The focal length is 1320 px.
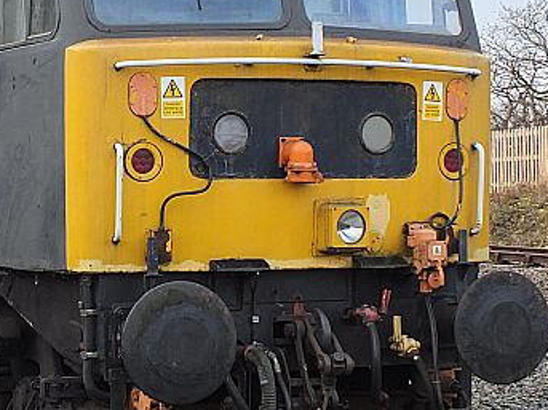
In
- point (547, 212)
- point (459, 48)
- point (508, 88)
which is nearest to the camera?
point (459, 48)

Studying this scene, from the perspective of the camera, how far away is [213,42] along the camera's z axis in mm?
6533

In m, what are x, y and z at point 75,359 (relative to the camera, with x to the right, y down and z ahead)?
(-0.99, 0.77, 6.58)

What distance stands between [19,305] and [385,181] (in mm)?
2034

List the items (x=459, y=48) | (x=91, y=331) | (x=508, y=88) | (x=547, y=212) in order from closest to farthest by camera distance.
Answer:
(x=91, y=331)
(x=459, y=48)
(x=547, y=212)
(x=508, y=88)

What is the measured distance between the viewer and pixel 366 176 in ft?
22.7

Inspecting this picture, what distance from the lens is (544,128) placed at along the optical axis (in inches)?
1167

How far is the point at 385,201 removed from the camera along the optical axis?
22.8 feet

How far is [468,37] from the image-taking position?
24.7 ft

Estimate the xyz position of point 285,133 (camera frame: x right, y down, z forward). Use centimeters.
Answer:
(6, -36, 672)

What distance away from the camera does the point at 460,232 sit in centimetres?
714

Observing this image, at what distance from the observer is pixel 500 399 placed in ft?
36.6

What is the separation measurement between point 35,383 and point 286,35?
7.49 ft

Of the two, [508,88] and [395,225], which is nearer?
[395,225]

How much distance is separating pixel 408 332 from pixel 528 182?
76.4ft

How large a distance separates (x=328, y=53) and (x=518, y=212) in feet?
71.0

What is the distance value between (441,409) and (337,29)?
202 cm

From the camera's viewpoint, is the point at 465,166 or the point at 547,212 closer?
the point at 465,166

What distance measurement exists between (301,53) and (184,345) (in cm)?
167

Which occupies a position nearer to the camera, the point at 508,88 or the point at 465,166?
the point at 465,166

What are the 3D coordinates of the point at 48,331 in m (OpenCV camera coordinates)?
(-1.15, 0.65, 6.76)

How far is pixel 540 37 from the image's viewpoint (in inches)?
1586

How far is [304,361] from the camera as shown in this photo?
6.60 meters
